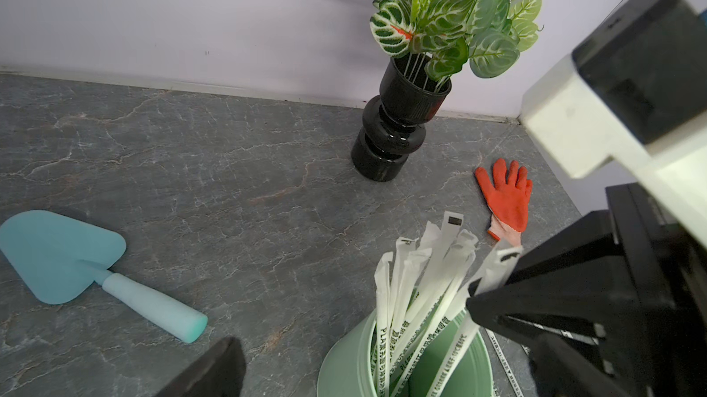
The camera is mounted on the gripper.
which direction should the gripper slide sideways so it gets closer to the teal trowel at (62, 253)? left
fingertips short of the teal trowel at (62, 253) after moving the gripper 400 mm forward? no
